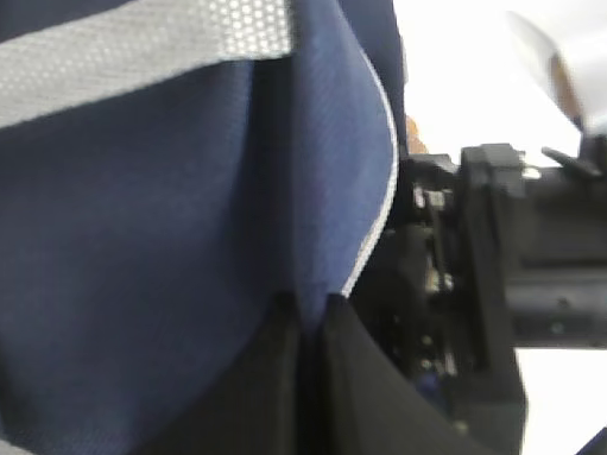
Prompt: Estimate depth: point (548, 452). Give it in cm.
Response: Close to 52.2 cm.

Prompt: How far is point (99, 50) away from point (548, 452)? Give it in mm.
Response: Just about 535 mm.

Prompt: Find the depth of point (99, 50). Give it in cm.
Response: 10.7 cm, roughly.

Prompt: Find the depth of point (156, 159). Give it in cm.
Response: Its depth is about 12.0 cm.

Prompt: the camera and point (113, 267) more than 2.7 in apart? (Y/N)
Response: Y

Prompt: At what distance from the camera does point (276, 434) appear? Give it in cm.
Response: Close to 7.1 cm.

